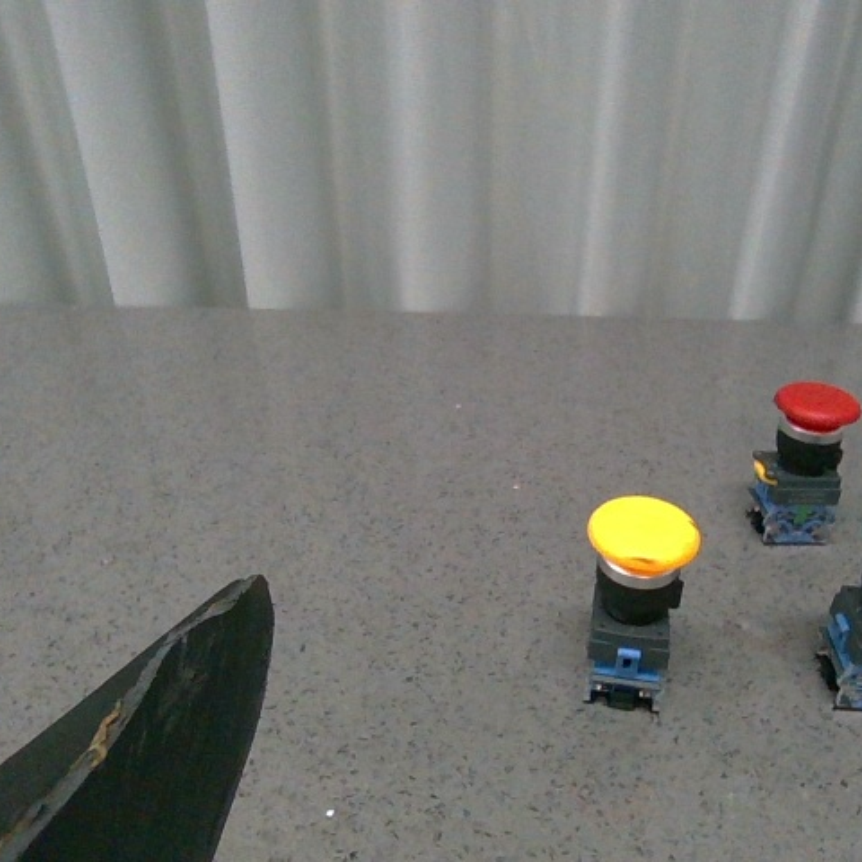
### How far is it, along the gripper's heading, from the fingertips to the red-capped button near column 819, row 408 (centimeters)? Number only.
21.5

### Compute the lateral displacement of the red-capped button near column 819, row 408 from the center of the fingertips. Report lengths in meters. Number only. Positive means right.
+0.143

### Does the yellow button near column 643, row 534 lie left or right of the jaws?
right

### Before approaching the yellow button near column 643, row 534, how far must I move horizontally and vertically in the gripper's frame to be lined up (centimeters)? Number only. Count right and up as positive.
+4.3, -8.5

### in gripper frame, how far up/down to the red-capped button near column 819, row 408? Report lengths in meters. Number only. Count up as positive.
-0.085

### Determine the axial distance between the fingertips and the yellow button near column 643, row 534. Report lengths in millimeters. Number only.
120

